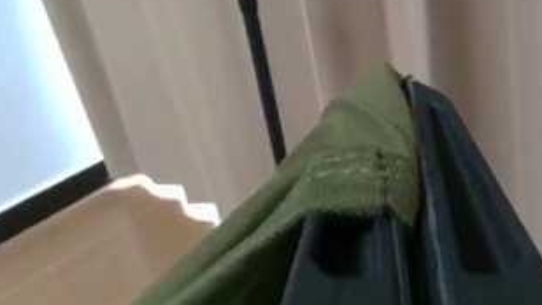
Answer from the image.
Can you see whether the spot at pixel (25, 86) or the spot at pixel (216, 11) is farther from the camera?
The spot at pixel (25, 86)
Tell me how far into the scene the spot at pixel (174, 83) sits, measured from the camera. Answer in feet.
3.7 feet
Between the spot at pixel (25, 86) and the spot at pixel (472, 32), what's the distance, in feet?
4.8 feet
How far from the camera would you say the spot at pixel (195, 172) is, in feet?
4.8 feet
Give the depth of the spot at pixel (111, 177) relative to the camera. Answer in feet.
6.3 feet
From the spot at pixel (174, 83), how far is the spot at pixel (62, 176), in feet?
3.0 feet
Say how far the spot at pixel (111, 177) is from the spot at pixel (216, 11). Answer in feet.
3.7 feet
